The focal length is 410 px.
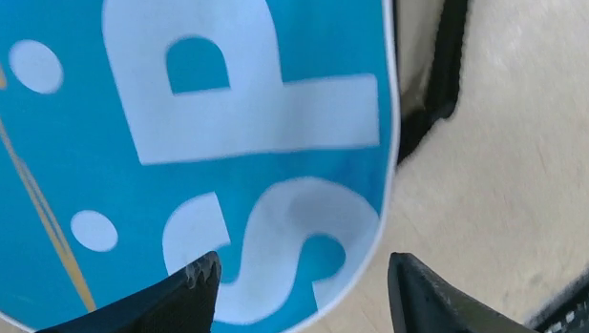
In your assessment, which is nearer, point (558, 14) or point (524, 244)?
point (558, 14)

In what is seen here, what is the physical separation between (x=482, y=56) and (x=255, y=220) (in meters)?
0.13

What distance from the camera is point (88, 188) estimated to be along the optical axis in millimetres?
188

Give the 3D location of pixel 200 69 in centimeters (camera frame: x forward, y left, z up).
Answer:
(16.7, 3.6, 3.8)

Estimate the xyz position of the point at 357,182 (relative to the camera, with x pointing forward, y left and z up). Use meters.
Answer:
(0.175, -0.027, -0.007)

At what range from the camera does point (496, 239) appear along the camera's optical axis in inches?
8.20

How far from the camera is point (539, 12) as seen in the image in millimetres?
171

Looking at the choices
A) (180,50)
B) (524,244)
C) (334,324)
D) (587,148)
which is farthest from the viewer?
(334,324)

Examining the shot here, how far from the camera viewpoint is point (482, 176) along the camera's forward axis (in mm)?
198

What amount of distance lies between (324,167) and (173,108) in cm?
6.6

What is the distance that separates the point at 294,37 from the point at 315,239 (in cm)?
8.8

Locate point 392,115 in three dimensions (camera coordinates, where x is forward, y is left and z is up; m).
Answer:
(0.163, -0.040, 0.020)

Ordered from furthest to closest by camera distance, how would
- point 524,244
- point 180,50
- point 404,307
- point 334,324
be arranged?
point 334,324
point 524,244
point 180,50
point 404,307

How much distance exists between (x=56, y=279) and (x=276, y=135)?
132mm

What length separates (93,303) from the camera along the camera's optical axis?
0.685ft

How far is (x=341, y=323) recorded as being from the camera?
0.779 ft

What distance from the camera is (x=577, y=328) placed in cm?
21.7

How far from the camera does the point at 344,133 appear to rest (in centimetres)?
16.8

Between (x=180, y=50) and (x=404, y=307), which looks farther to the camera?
(x=180, y=50)

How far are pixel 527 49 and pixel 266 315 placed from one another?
0.579 ft

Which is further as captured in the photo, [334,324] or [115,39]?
[334,324]

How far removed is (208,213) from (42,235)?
7.9 centimetres

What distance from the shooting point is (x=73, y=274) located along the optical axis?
8.07 inches
